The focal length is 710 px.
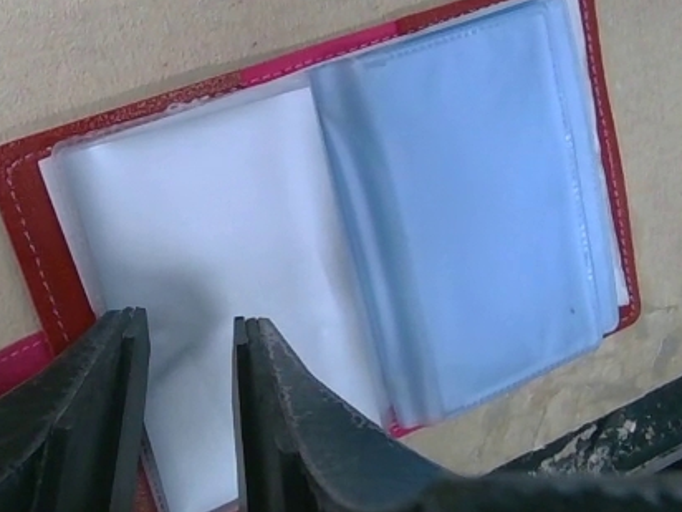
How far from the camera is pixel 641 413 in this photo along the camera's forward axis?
24.4 centimetres

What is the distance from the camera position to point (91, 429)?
0.296ft

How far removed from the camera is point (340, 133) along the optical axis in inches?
6.47

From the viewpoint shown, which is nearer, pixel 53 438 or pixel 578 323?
pixel 53 438

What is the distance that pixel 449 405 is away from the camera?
0.191 meters

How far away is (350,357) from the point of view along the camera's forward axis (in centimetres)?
17.8

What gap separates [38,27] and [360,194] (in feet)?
0.264

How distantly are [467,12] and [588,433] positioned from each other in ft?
0.438

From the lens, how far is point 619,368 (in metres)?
0.234

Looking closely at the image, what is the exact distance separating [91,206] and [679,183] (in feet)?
0.582

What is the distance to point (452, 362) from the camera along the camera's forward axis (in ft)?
0.619

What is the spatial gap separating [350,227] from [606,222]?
3.04 inches

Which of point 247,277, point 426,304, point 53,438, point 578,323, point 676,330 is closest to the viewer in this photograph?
point 53,438

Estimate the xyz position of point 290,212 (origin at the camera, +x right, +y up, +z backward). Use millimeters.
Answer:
(-12, 10, -163)

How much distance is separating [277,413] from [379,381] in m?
0.093

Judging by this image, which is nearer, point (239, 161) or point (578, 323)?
point (239, 161)

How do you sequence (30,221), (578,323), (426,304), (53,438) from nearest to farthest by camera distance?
(53,438) → (30,221) → (426,304) → (578,323)

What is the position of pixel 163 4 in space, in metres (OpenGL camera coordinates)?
(-0.039, 0.055, -0.149)

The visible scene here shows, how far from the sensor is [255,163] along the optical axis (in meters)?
0.157

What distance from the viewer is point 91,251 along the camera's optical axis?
0.145 m

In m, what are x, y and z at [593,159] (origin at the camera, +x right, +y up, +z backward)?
(0.065, 0.026, -0.199)

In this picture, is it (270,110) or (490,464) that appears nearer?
(270,110)

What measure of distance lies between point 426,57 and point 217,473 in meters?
0.111
